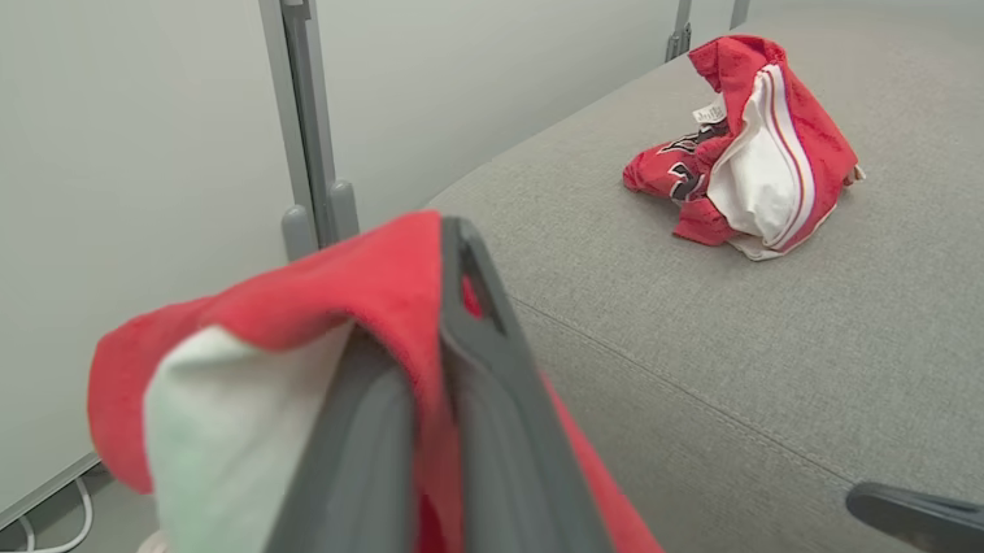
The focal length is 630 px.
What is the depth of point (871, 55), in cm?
85.6
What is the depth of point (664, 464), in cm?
41.8
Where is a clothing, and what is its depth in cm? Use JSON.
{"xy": [758, 173], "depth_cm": 46.6}
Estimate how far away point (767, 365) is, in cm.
40.9
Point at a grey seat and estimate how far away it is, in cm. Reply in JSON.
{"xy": [909, 358], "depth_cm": 39.7}
